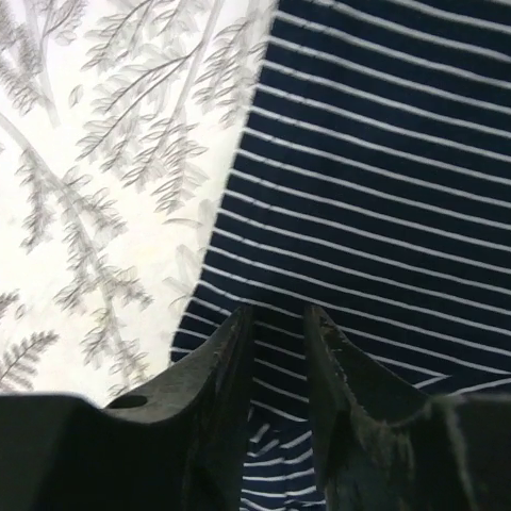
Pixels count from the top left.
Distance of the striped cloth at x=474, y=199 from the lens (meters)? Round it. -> 0.14 m
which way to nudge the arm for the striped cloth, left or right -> right
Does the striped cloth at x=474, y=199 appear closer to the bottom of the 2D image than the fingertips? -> no
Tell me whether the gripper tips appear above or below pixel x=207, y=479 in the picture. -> above
